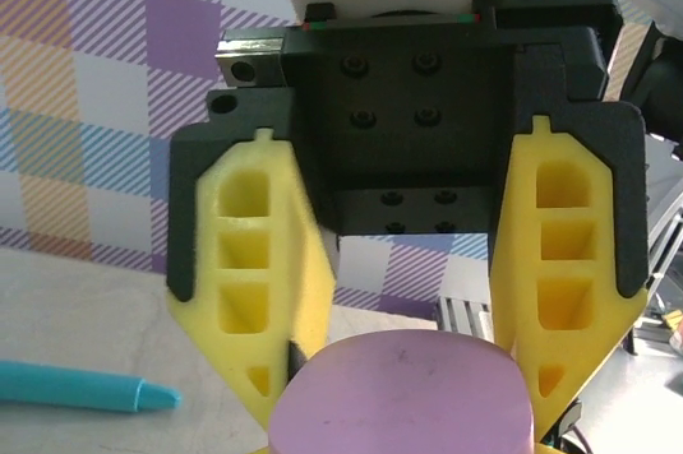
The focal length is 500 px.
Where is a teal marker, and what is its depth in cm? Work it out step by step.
Position in the image: (35, 384)
Edge pixels: (88, 407), (91, 372)
Size in the image = √((91 − 88)² + (407 − 372)²) = 35 px
Real size ≈ 3.2 cm
Depth = focal length × real size / size in the image = 500 × 3.2 / 35 = 45.7 cm
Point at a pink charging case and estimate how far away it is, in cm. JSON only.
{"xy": [401, 430], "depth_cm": 6.8}
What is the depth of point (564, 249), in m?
0.102
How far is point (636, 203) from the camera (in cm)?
9.6
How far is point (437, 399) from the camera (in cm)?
7.6
